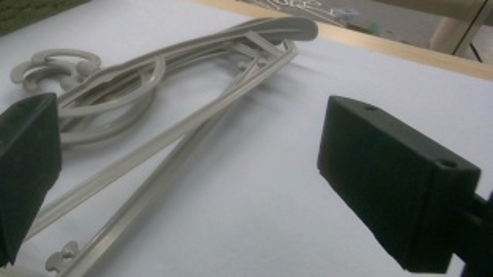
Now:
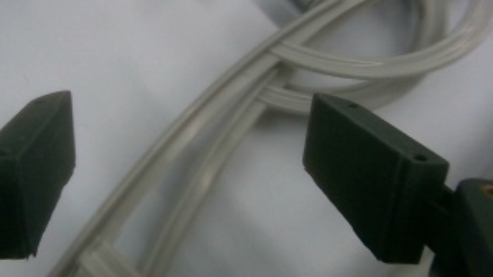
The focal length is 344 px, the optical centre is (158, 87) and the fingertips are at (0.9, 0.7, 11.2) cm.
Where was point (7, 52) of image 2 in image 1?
out of view
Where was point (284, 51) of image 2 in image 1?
[62, 110]
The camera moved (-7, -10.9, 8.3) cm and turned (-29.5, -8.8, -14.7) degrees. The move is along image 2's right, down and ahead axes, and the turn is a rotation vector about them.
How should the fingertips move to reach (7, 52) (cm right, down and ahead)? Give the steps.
Match in image 1: out of view, so can't triangulate
Depth by eye: about 17.9 cm
Right of the camera = (x - centre x) * depth / focal length = (7 - 158) * 17.9 / 344 = -7.9 cm
Down from the camera = (y - centre y) * depth / focal length = (52 - 87) * 17.9 / 344 = -1.8 cm
From the fingertips = (right, down, depth) - fingertips = (-7.9, -1.8, 17.9) - (0.9, 0.7, 11.2) = (-8.8, -2.5, 6.7) cm
If I closed now, would that point be between the fingertips? no
